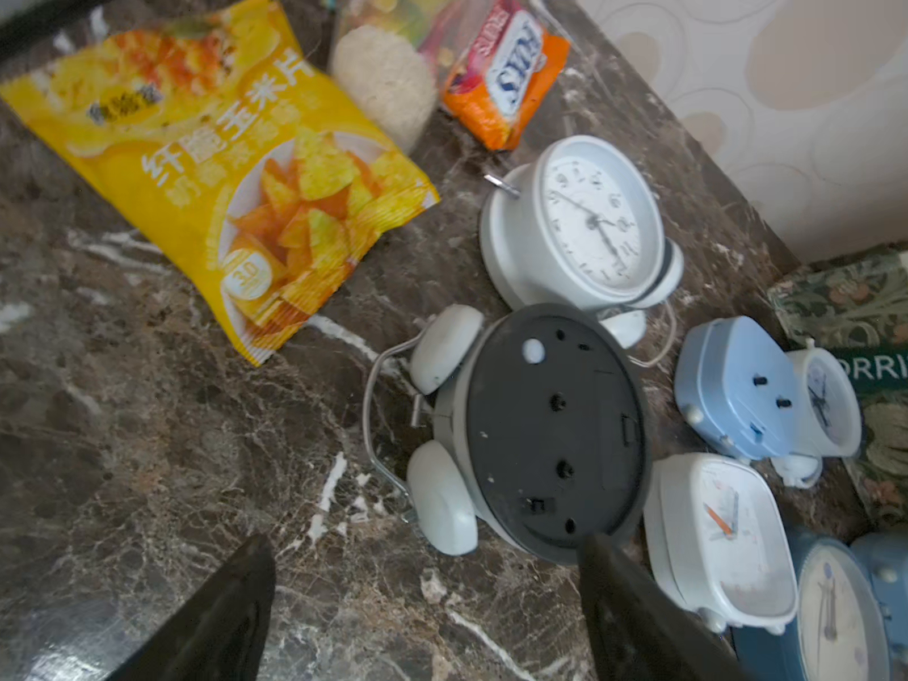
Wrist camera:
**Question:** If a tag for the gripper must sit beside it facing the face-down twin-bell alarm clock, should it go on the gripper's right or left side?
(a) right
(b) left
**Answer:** a

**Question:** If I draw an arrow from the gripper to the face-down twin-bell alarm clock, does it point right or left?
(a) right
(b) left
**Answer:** a

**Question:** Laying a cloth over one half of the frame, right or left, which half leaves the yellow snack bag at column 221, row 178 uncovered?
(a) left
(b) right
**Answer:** b

